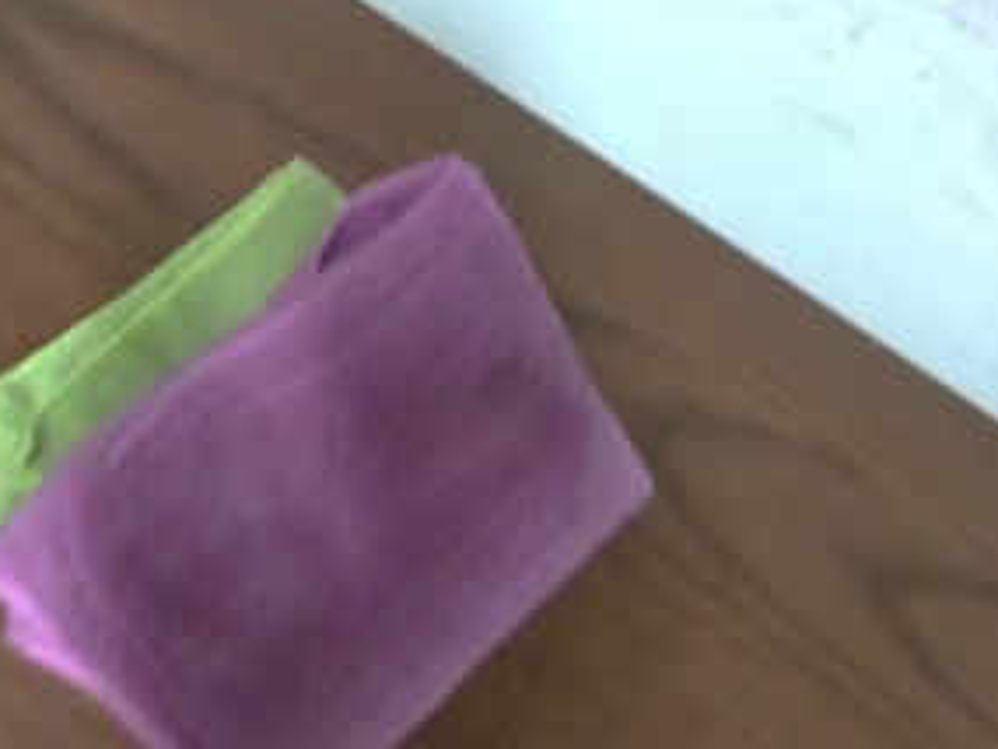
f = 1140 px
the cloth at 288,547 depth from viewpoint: 279 millimeters
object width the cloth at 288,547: 106 millimeters
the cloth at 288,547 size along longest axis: 156 millimeters
